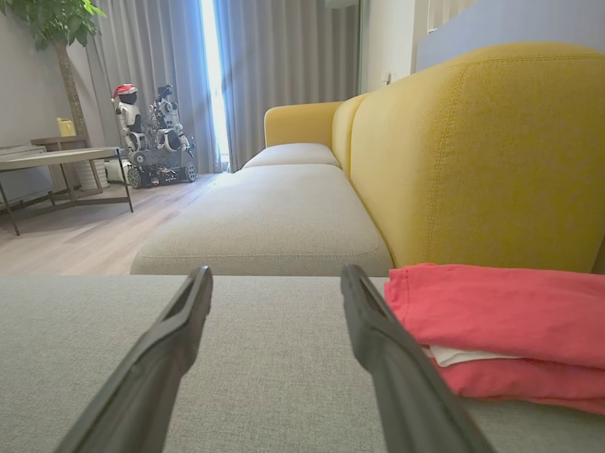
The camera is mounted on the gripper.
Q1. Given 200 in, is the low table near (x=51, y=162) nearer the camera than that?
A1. Yes.

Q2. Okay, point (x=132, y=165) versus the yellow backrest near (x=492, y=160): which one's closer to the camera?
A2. Closer: the yellow backrest near (x=492, y=160)

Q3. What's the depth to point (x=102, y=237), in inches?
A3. Maybe 68.3 in.

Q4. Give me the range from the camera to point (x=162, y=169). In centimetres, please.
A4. About 322.4 cm from the camera.

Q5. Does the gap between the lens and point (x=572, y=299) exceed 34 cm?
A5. No.

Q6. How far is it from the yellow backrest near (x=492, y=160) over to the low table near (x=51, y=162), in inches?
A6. 86.7 in

